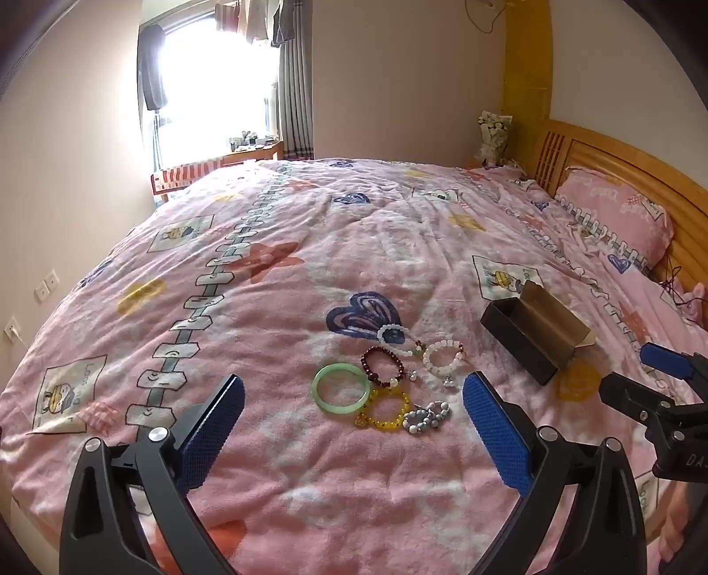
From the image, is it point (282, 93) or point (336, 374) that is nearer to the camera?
point (336, 374)

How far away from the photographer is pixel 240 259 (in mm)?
548

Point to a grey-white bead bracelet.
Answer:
[427, 419]

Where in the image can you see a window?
[212,89]

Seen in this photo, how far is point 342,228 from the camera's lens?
69.4 centimetres

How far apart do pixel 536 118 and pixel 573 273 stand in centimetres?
146.7

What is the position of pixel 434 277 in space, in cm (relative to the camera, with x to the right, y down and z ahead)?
(16.2, -5.4, 51.8)

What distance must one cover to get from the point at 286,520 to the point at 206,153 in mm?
2985

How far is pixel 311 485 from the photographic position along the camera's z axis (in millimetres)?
240

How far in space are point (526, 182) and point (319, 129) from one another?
1480 mm

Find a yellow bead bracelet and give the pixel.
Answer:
(386, 408)

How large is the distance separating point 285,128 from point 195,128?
1055 millimetres

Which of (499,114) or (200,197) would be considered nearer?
(200,197)

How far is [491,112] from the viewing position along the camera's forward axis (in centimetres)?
155.3

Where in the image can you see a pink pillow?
[614, 212]

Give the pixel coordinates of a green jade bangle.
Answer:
(341, 388)

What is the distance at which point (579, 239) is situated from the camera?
0.761 metres

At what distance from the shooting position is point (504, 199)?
103.2cm

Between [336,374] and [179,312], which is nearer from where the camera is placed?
[336,374]

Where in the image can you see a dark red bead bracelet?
(383, 365)

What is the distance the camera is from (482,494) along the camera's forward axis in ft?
0.725

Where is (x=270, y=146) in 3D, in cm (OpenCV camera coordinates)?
(-67.2, -130.1, 189.3)

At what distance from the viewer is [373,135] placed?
68.48 inches
